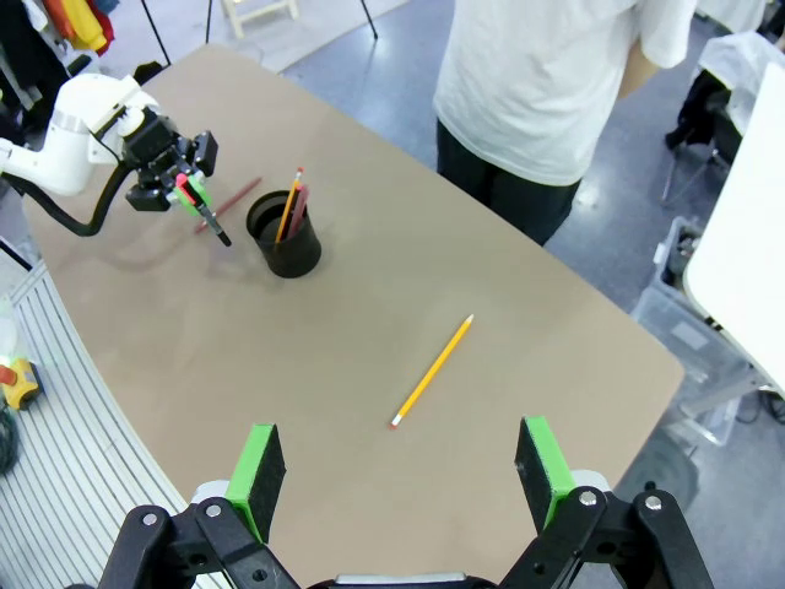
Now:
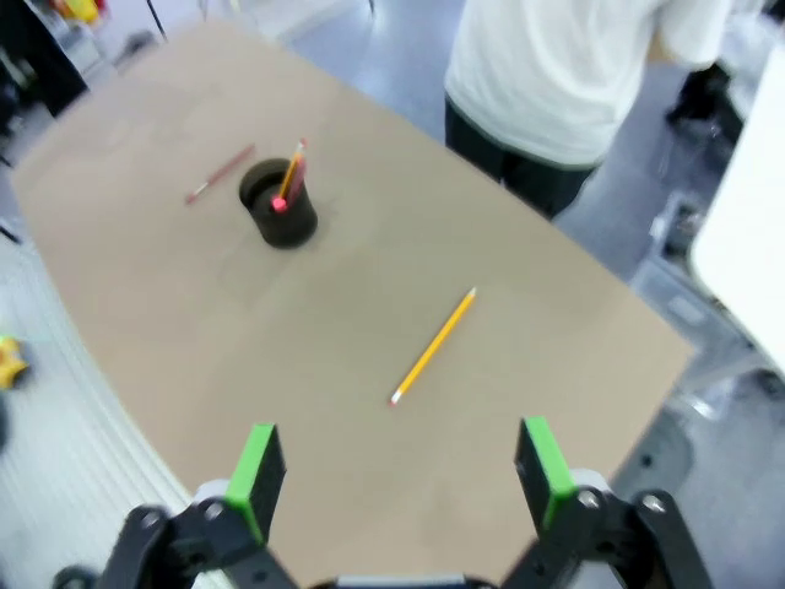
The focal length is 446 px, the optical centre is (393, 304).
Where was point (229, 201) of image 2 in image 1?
[237, 231]
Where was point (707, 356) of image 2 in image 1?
[709, 380]
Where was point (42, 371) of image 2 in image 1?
[53, 392]
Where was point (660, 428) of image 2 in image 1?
[663, 454]
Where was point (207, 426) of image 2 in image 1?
[213, 448]
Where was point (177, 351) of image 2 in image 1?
[185, 375]
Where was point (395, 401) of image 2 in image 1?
[396, 425]
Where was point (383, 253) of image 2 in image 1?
[384, 282]
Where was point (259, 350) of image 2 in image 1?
[264, 375]
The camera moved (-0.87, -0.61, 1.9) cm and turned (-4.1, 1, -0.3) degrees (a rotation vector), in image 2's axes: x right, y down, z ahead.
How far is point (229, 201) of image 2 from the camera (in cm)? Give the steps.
In image 1: (237, 231)
Lens distortion: too large to triangulate
Estimated depth ≈ 62.5 cm
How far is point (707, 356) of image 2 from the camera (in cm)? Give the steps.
In image 1: (709, 380)
Lens distortion: too large to triangulate
Estimated depth ≈ 142.6 cm
